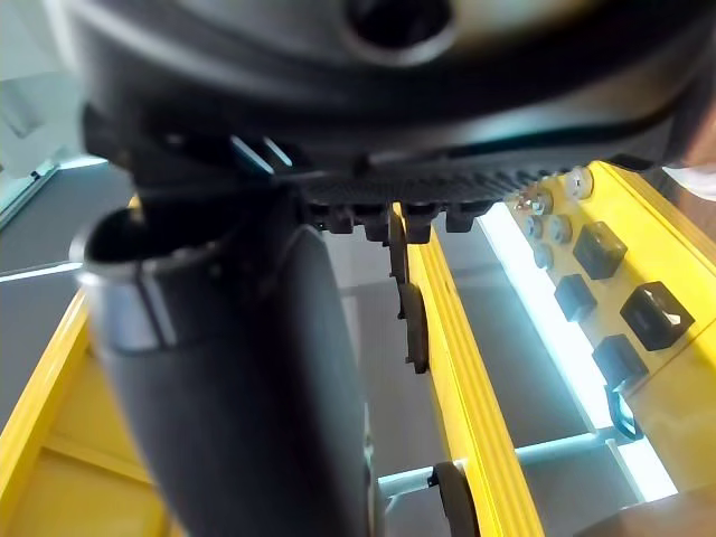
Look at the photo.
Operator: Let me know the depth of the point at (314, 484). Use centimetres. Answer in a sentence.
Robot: Measured from the camera, the point at (314, 484) is 6.4 centimetres away.
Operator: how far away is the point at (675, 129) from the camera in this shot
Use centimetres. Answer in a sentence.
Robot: Relative to the camera, the point at (675, 129) sits at a depth of 6.5 centimetres.
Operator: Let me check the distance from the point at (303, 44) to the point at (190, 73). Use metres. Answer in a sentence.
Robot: The direct distance between the point at (303, 44) and the point at (190, 73) works out to 0.016 metres.
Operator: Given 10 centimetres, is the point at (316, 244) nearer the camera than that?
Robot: yes
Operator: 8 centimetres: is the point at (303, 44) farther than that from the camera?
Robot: no
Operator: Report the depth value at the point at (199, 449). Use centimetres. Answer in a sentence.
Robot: Relative to the camera, the point at (199, 449) sits at a depth of 5.2 centimetres.
